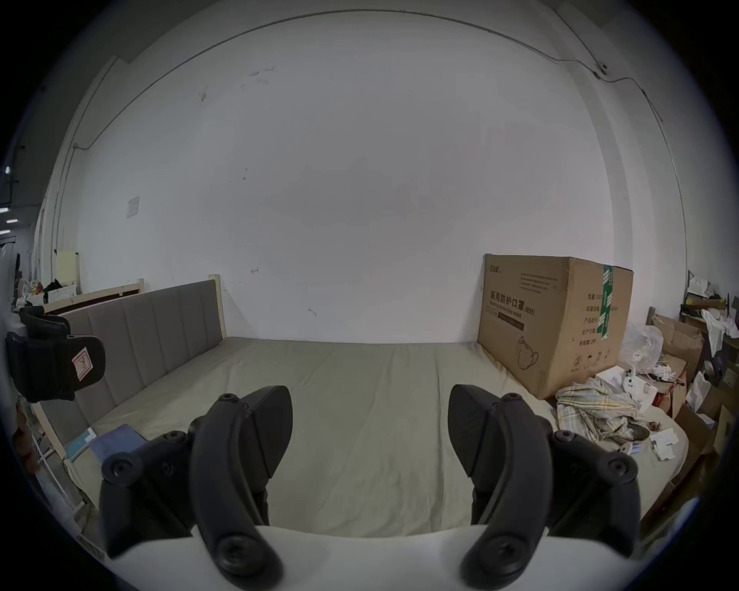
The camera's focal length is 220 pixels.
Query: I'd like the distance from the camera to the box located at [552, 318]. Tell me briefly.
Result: About 560 millimeters.
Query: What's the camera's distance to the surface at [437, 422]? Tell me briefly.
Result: Looks like 531 millimeters.
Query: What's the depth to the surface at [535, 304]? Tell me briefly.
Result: I'd estimate 660 millimeters.
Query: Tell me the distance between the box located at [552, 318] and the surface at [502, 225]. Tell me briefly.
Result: Around 681 millimeters.
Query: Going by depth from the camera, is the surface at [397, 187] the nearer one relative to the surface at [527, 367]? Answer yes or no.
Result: No.
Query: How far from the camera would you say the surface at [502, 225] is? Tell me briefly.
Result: Somewhere near 1035 millimeters.
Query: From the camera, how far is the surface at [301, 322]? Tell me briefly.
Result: The surface at [301, 322] sits about 1145 millimeters away.
